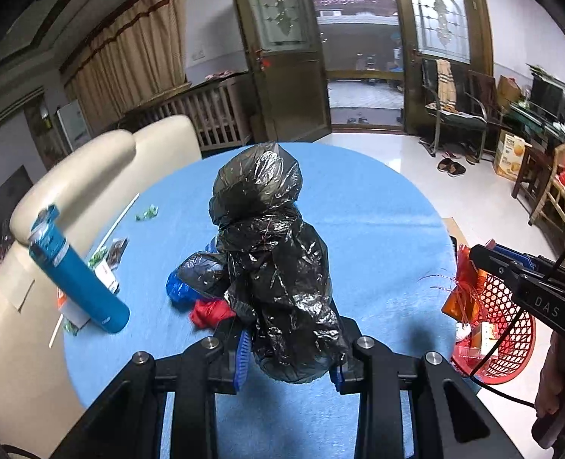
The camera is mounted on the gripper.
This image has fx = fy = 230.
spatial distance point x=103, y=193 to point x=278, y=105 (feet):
5.5
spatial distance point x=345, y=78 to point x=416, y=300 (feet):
8.7
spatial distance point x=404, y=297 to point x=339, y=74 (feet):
8.5
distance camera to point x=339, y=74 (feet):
6.8
